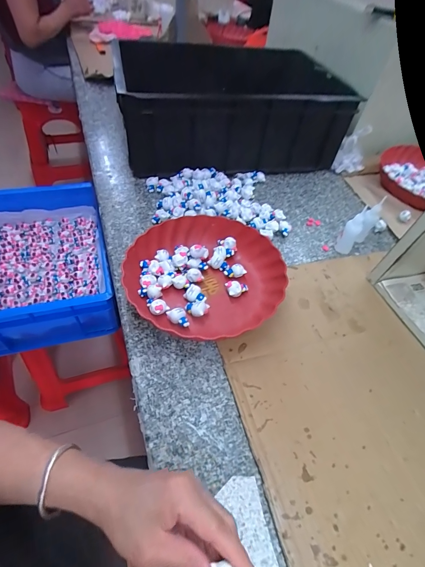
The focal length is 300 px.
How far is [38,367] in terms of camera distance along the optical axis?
930 mm

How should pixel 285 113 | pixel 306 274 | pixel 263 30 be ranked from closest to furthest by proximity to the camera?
pixel 306 274
pixel 285 113
pixel 263 30

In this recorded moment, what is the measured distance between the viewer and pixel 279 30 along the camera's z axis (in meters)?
0.934

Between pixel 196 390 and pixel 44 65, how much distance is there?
65.35 inches

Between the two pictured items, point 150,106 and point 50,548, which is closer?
point 50,548

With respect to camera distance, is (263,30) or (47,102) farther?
(47,102)

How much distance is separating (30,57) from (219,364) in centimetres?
176.8

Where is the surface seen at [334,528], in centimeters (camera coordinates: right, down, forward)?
(12.5, 25.3, 31.2)

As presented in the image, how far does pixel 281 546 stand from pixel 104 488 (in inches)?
7.42

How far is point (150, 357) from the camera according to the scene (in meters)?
0.416

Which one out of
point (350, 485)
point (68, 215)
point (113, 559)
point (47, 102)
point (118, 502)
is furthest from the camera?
point (47, 102)

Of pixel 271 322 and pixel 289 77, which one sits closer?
pixel 271 322

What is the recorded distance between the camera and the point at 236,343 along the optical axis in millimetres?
435

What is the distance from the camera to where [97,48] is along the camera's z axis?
1.188 meters

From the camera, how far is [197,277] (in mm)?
486

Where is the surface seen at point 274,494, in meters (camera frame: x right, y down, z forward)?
(0.066, 0.224, 0.321)

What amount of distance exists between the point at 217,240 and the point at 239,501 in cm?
37.9

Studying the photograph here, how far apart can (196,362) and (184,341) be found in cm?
3.6

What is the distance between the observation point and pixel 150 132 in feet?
2.090

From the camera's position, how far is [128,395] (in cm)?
105.3

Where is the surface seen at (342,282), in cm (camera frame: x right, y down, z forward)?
(22.7, -0.1, 52.9)

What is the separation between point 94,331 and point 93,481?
471mm

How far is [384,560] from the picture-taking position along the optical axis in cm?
30.1
